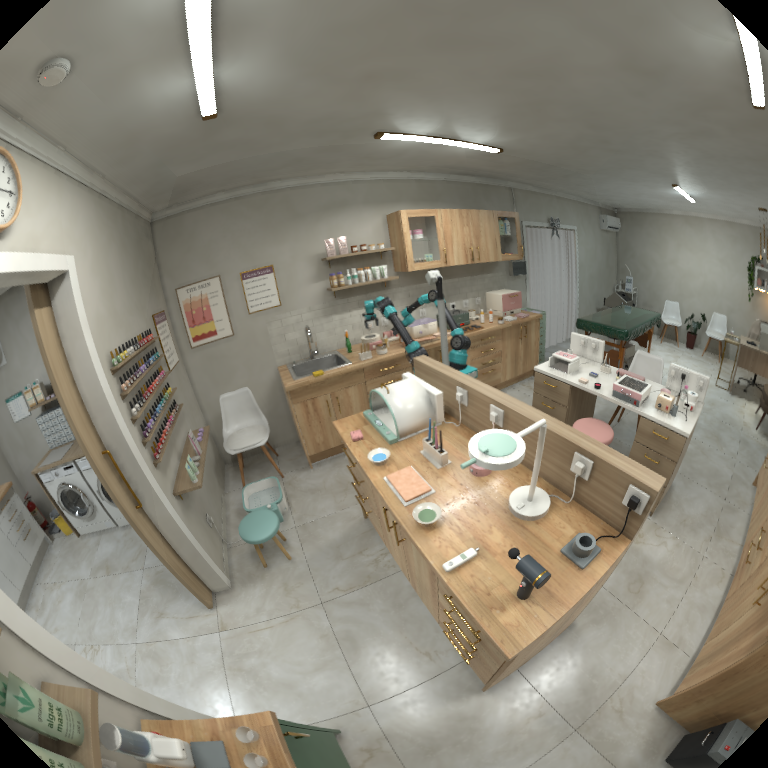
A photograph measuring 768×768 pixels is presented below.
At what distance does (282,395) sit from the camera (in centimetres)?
302.9

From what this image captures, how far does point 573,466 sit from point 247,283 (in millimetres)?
2784

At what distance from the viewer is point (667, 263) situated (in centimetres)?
390.5

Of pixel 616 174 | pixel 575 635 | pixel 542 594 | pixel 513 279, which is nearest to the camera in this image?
pixel 542 594

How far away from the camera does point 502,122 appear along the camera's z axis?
4.648 feet

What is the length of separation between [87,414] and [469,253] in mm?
3496

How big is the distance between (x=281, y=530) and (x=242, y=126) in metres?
2.694

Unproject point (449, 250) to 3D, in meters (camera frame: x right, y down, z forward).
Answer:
(0.682, -1.390, 2.937)

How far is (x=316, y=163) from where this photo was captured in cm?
204.1

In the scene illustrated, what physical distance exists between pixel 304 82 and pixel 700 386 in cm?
295.8

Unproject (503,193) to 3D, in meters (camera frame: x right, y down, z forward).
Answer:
(1.596, -2.544, 3.331)

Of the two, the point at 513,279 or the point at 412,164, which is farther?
the point at 513,279

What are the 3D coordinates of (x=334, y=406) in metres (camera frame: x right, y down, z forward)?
(-0.437, 0.198, 2.676)

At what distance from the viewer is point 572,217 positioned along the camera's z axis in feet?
13.196

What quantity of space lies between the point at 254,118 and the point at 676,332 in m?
6.915

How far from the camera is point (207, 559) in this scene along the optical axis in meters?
1.474

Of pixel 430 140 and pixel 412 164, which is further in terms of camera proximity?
pixel 412 164

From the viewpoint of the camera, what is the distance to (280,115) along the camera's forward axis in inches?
43.43

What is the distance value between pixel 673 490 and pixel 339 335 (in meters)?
3.468

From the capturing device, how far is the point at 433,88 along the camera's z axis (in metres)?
1.019

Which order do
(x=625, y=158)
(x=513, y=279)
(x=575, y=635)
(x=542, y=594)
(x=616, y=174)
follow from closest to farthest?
(x=542, y=594), (x=575, y=635), (x=625, y=158), (x=616, y=174), (x=513, y=279)

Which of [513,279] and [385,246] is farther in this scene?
[513,279]

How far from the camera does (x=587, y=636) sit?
975 millimetres
